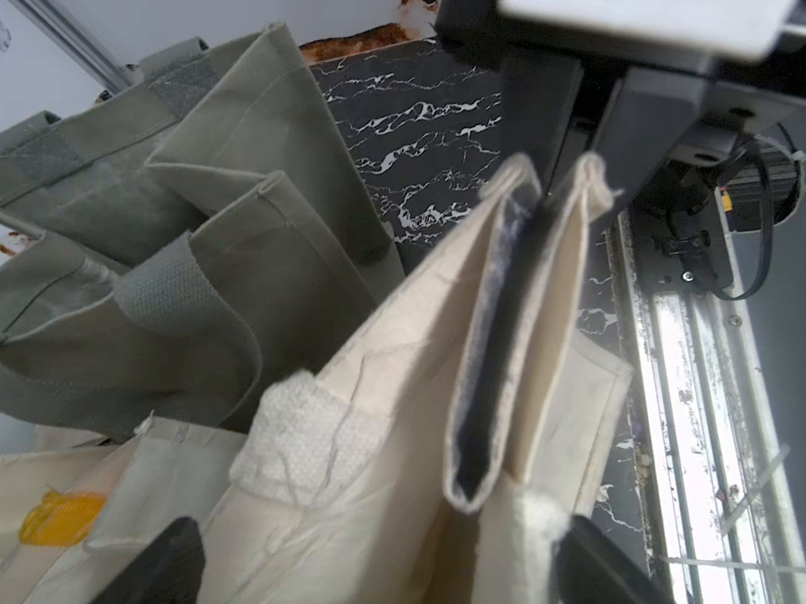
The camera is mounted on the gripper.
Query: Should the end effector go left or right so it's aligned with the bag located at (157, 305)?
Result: Left.
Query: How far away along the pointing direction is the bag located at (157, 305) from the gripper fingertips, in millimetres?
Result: Approx. 112 millimetres.
